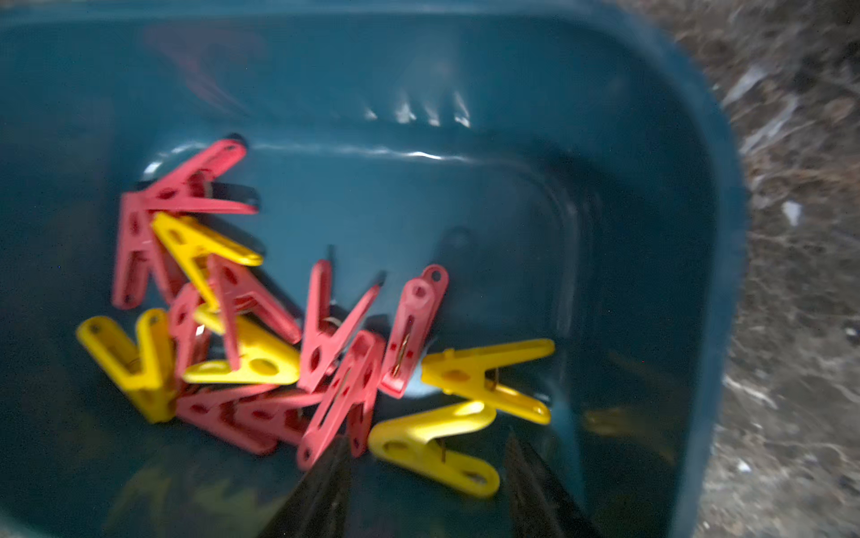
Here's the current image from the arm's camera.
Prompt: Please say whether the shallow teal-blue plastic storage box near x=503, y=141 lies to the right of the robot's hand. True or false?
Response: True.

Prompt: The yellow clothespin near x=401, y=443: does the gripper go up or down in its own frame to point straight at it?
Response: Down.

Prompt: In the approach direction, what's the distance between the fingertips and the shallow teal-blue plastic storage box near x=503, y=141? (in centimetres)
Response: 6.1cm.

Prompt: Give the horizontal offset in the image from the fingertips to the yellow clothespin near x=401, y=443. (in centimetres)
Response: Left 1.2cm.

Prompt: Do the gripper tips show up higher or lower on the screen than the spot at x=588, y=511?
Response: Higher.

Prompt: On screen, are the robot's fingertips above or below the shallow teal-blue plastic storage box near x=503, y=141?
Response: Below.

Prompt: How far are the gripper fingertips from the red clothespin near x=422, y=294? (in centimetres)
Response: 4.8cm.

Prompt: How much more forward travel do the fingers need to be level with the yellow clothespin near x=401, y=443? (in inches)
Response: 1.1in.

